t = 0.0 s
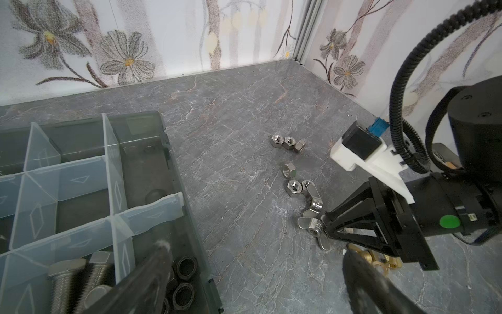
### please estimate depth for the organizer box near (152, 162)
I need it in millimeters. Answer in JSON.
{"answer_mm": 259}

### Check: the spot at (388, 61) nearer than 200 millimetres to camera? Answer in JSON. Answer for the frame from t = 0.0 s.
{"answer": false}

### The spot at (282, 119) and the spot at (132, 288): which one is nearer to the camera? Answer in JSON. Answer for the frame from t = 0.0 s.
{"answer": "spot at (132, 288)"}

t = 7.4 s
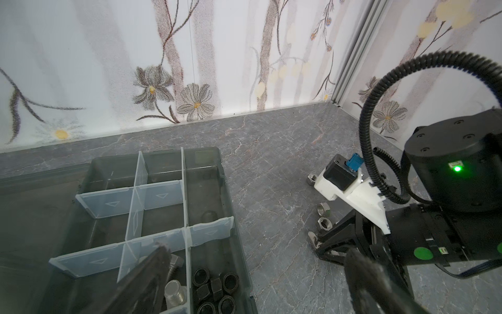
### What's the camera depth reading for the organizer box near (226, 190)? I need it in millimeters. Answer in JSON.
{"answer_mm": 282}

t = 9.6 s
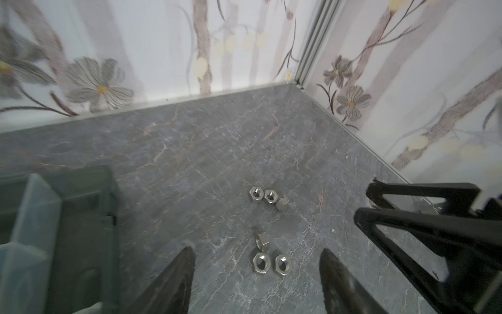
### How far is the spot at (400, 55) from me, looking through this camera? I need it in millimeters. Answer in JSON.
{"answer_mm": 431}

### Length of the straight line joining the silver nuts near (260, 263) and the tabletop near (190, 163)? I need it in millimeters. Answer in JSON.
{"answer_mm": 187}

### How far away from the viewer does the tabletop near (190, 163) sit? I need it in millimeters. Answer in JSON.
{"answer_mm": 310}

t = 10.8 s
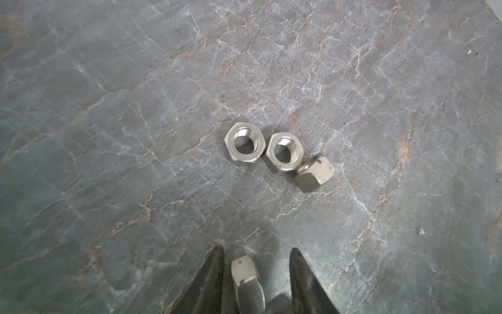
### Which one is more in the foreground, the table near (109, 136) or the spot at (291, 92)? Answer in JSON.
{"answer": "table near (109, 136)"}

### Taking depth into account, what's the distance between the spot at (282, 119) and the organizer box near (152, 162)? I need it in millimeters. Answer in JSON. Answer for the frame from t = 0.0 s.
{"answer_mm": 273}

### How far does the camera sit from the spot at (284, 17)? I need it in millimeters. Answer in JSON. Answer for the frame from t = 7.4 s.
{"answer_mm": 461}

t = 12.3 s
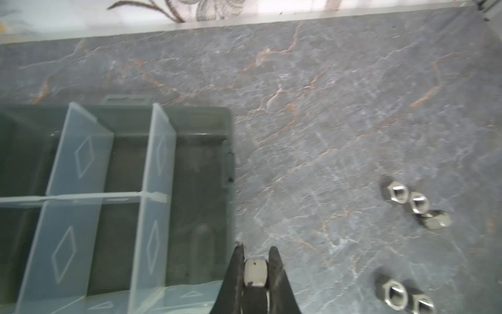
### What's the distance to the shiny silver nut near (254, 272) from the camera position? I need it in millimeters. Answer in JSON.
{"answer_mm": 73}

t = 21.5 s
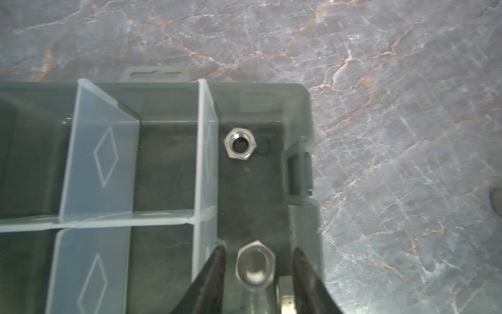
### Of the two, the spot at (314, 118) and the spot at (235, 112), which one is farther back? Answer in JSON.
{"answer": "spot at (314, 118)"}

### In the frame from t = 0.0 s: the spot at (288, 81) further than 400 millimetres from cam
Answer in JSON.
{"answer": true}

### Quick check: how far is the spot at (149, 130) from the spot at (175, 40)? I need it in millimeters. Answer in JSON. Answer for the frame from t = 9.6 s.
{"answer_mm": 180}

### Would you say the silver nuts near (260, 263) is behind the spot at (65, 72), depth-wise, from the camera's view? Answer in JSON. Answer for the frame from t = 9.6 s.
{"answer": false}

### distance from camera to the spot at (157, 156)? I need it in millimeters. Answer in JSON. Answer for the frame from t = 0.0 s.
{"answer_mm": 269}

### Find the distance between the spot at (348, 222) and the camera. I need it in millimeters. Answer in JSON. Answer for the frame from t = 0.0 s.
{"answer_mm": 217}

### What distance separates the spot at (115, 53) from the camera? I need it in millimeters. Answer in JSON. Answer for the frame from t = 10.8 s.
{"answer_mm": 110}

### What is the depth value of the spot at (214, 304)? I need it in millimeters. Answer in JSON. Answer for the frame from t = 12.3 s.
{"answer_mm": 60}

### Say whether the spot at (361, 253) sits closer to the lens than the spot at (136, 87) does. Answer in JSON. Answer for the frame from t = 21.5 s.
{"answer": false}

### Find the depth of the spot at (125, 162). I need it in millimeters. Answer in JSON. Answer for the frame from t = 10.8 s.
{"answer_mm": 99}

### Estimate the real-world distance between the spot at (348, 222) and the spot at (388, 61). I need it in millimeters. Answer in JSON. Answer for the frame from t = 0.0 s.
{"answer_mm": 529}

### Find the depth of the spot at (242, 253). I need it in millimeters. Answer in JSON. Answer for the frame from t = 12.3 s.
{"answer_mm": 88}

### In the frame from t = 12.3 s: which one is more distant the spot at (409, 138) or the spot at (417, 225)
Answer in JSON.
{"answer": "spot at (409, 138)"}

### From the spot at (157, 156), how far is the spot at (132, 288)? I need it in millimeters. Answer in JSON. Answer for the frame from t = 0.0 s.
{"answer_mm": 228}

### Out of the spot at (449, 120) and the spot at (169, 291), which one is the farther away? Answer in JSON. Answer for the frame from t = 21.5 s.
{"answer": "spot at (449, 120)"}

